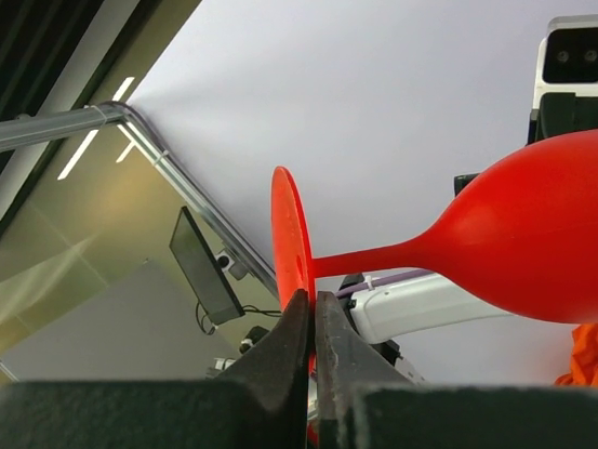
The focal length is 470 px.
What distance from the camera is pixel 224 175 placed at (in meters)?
0.902

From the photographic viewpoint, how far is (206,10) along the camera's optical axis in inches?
31.91

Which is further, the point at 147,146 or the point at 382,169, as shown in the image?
the point at 147,146

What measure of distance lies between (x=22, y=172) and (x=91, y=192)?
443mm

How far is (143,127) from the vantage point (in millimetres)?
902

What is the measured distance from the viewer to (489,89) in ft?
2.262

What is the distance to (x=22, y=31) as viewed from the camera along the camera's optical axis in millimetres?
2224

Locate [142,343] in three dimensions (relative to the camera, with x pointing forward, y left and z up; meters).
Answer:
(2.428, 0.809, -0.616)

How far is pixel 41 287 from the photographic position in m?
3.514

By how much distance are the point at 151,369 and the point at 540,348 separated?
2010 millimetres

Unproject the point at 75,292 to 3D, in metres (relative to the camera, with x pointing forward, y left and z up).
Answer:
(3.413, 1.613, -0.493)

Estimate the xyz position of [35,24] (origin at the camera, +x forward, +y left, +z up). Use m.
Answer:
(2.232, 1.223, 0.928)

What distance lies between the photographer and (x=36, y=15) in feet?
7.224

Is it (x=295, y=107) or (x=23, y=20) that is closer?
(x=295, y=107)

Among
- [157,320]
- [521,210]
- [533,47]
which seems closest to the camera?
[521,210]

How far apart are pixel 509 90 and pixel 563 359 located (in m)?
0.469

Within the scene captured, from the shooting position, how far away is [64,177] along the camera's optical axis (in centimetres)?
310.8

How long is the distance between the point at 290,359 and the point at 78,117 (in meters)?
0.835

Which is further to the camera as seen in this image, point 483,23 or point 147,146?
point 147,146

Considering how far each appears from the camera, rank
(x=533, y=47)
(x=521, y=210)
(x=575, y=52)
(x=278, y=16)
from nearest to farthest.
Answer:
(x=521, y=210) < (x=575, y=52) < (x=533, y=47) < (x=278, y=16)

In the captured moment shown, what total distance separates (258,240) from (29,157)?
8.703 feet

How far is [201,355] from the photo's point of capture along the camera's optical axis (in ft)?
8.440

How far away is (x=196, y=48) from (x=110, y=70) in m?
2.075
